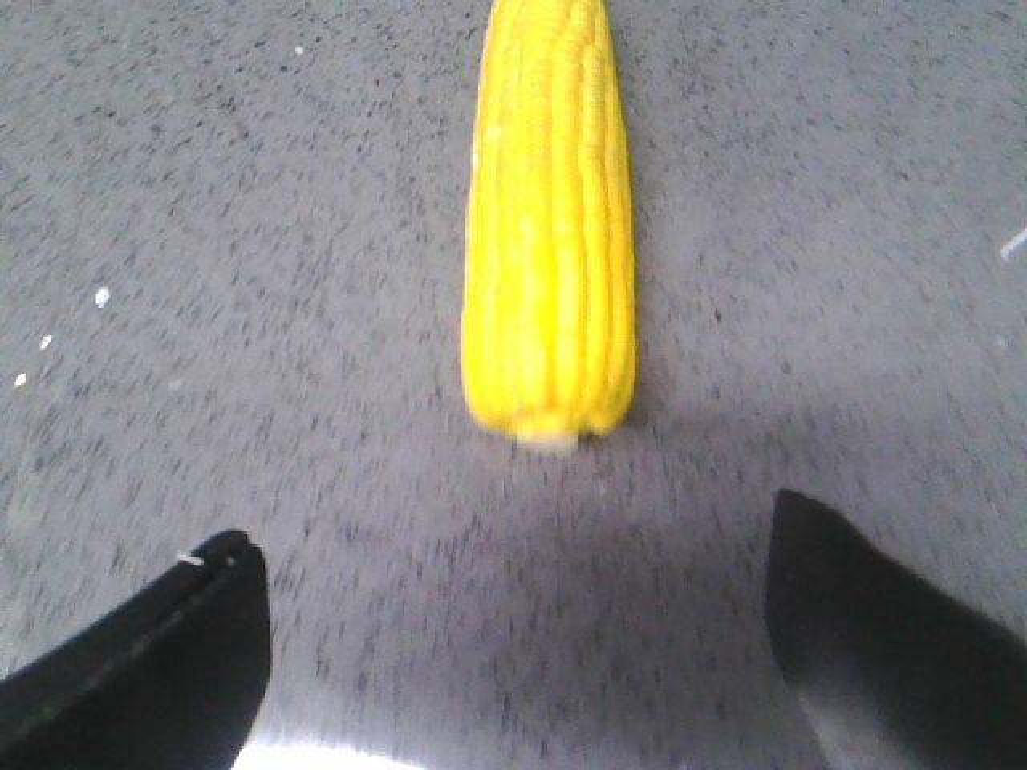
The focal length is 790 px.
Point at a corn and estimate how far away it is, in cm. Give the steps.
Location: (548, 324)
Opposite edges: (467, 223), (631, 223)
Apparent size = 631 - 467 = 164 px
Real size ≈ 4.9 cm
Distance from the camera = focal length × real size / apparent size = 790 × 4.9 / 164 = 23.6 cm
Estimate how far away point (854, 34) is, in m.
0.31
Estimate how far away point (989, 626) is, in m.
0.08
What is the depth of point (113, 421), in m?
0.25
